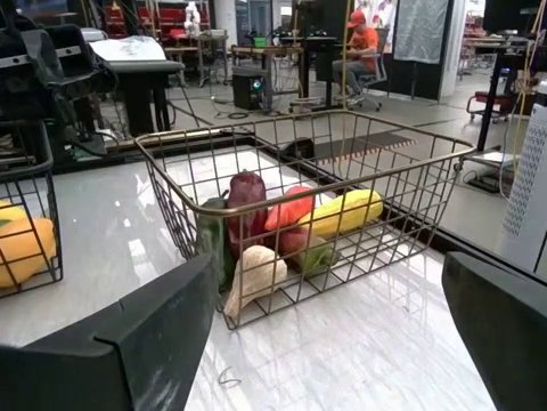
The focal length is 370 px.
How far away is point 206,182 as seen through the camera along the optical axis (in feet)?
2.067

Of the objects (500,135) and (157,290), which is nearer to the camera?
(157,290)

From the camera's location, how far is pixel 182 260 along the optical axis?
16.39 inches

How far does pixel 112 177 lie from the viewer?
0.660 meters

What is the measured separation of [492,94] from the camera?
10.102ft

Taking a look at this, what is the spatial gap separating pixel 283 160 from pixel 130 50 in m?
0.766

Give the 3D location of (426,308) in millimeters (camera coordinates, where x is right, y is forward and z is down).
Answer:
(141, 331, 95)

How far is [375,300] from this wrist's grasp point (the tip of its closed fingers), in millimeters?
259

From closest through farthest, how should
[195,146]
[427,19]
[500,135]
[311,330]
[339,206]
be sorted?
1. [311,330]
2. [339,206]
3. [195,146]
4. [500,135]
5. [427,19]

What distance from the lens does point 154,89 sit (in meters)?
1.145

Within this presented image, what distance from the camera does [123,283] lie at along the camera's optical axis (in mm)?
384

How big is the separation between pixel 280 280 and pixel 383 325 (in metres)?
0.098

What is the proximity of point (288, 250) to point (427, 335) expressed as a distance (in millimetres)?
147

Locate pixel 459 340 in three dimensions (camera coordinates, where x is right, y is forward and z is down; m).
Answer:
(0.153, 0.294, 0.111)

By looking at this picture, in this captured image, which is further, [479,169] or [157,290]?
[479,169]

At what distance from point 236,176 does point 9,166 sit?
473 mm

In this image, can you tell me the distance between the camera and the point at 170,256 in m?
0.428

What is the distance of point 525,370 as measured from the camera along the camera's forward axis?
0.240 feet

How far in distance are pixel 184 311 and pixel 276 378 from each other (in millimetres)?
213

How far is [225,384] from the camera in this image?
10.69 inches

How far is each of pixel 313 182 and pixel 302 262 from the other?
27.9 centimetres

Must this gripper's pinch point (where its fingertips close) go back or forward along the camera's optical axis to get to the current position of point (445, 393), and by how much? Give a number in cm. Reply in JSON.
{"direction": "forward", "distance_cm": 14.4}

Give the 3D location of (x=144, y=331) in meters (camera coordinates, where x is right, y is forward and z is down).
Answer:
(-0.024, 0.071, 0.024)

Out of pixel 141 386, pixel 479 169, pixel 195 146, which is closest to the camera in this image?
pixel 141 386

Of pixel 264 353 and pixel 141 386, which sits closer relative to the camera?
pixel 141 386

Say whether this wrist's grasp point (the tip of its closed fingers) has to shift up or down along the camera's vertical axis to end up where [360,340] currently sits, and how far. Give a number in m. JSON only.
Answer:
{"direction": "down", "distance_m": 0.092}

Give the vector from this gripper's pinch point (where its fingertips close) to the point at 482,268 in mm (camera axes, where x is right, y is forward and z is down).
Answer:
(35, -19, -3)
